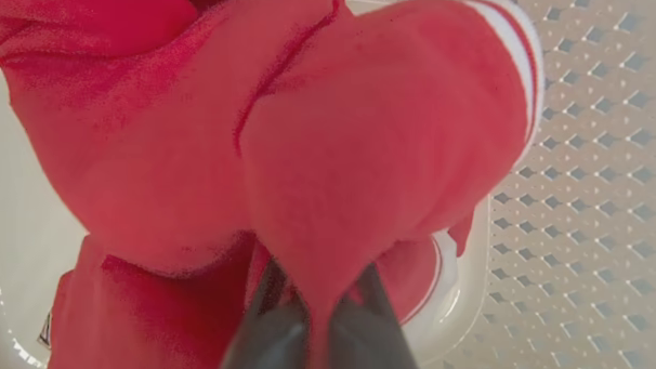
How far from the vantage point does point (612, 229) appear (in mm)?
209

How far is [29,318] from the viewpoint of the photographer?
0.252 meters

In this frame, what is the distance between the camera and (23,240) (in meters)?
0.254

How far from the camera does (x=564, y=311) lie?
23.2 centimetres

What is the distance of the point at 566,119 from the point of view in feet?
0.756

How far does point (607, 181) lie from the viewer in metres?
0.211

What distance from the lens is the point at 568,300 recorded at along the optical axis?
23.0 centimetres

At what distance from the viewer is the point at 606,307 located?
21.0 centimetres

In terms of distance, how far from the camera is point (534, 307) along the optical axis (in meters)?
0.248
